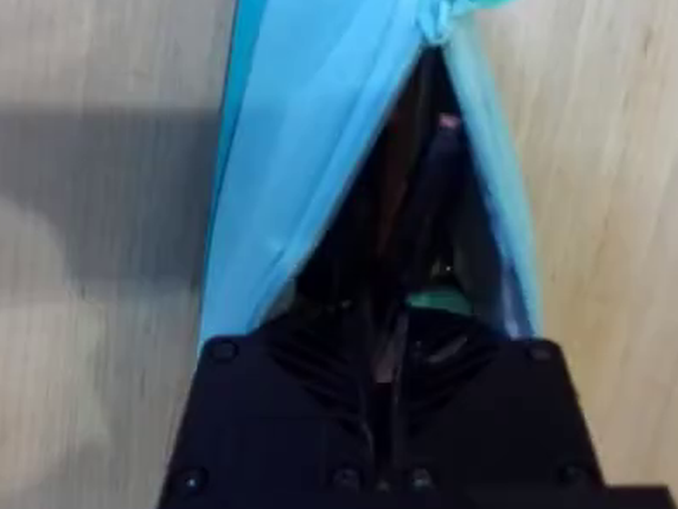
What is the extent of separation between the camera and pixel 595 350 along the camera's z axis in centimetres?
32.5

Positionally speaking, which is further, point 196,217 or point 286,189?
point 196,217

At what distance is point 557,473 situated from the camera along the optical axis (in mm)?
116

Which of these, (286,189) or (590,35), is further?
(590,35)

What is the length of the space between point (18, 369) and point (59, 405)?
20 millimetres

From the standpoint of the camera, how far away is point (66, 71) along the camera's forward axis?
221mm

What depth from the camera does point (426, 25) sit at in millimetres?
174

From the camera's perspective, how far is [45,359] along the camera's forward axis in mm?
239

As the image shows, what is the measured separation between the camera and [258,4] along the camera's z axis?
0.220 m

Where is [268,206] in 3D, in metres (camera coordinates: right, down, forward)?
(-0.021, -0.014, 0.189)

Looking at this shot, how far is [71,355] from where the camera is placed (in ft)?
0.792

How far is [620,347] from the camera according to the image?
1.085 ft

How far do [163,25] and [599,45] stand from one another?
19.3 cm

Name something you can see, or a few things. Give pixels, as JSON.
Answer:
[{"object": "dark pen", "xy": [421, 187]}]

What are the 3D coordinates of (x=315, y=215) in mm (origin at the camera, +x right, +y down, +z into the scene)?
(-6, -11, 180)

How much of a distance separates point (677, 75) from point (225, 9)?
8.72 inches

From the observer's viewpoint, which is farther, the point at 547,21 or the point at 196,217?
the point at 547,21

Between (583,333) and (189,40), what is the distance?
233 mm
